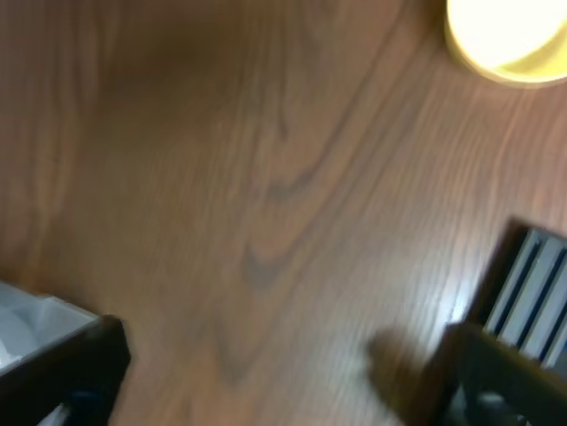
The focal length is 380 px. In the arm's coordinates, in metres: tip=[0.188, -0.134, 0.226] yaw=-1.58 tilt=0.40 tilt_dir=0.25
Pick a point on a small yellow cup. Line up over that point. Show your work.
Small yellow cup: at (528, 42)
Going straight down, the gripper lands at: (318, 239)
Gap right in the picture ≈ 0.168 m
Gap up in the picture ≈ 0.162 m
Picture right, in the arm's axes = (cos(yaw), sin(yaw)) = (cos(-1.58), sin(-1.58)) = (-0.009, -1.000)
Picture up, in the arm's axes = (-sin(yaw), cos(yaw)) = (1.000, -0.009)
Move = gap right × picture right + gap up × picture up = 0.168 × (-0.009, -1.000) + 0.162 × (1.000, -0.009) = (0.160, -0.169) m
New position = tip + move = (0.188, -0.134) + (0.160, -0.169) = (0.348, -0.303) m
Length of the move = √(0.160² + (-0.169)²) = 0.233 m
Lined up before the move (within 0.02 m)? 0.233 ≥ 0.02, so no
